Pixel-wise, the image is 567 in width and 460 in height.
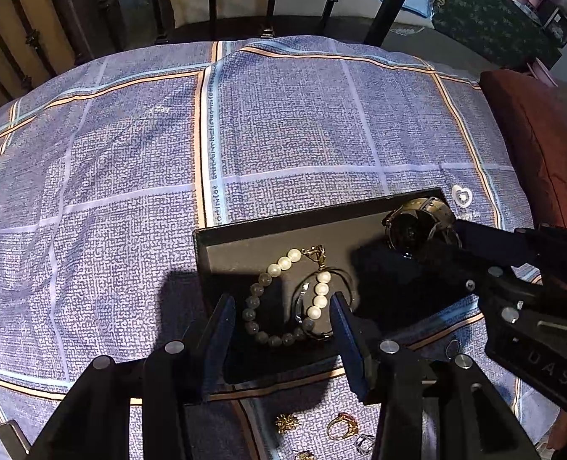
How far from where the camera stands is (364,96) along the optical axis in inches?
9.95

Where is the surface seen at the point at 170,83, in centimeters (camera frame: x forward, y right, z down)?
(22.6, -12.1, -15.8)

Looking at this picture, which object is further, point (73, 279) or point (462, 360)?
point (73, 279)

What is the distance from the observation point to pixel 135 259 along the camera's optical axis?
17.7 cm

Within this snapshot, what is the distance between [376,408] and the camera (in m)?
0.17

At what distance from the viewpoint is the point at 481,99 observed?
0.29 m

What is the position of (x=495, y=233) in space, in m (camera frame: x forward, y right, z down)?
(0.113, 0.123, 0.002)

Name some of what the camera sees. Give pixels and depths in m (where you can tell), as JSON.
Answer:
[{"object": "thin hoop", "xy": [305, 306]}, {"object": "gold ring", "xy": [343, 426]}, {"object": "wristwatch", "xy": [418, 222], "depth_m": 0.181}, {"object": "black tray", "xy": [216, 238]}, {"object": "blue checked cloth", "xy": [115, 158], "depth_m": 0.190}, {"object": "silver ring", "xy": [363, 442]}]

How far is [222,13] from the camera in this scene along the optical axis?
665 mm

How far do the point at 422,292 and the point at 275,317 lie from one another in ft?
0.44

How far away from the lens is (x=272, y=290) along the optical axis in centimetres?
18.7

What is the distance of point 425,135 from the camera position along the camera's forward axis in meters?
0.26

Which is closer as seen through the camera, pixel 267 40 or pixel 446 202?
pixel 446 202

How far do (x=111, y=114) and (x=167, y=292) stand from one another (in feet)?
0.64

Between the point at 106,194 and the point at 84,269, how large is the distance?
6.8 cm

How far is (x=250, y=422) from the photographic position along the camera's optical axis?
0.15 metres

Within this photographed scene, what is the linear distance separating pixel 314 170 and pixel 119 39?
0.56m
